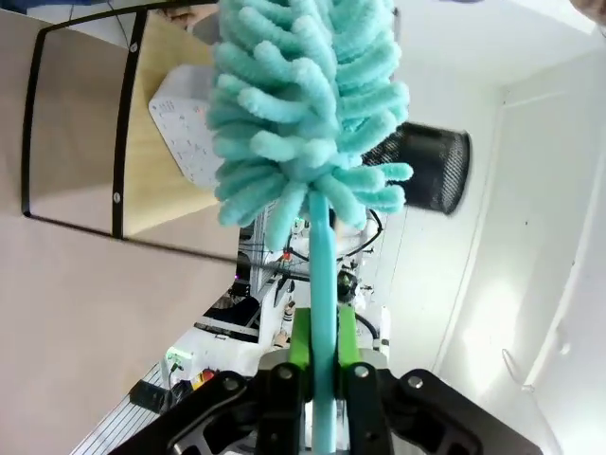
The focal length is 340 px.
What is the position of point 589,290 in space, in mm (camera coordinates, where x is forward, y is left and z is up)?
(1625, -1755, -287)

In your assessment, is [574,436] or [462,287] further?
[462,287]

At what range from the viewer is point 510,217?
9.550 feet

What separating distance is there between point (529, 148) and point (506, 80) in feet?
2.832

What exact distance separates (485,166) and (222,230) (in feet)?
11.176

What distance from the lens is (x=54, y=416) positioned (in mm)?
353

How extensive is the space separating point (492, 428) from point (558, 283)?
2613 mm

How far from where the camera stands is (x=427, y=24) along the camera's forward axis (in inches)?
89.63

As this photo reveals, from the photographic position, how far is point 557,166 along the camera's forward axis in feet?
7.103

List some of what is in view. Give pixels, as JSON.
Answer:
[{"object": "duster", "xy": [303, 124]}]

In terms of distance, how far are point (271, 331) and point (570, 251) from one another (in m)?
2.283

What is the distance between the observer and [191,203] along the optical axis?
15.22 inches

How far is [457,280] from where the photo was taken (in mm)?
3751

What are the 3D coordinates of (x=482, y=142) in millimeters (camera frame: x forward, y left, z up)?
(3357, -1918, 1132)

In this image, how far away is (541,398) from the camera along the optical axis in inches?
73.49

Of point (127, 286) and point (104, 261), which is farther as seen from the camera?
point (127, 286)

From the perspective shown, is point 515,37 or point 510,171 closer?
point 515,37

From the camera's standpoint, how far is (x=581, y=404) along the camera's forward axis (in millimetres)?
1429
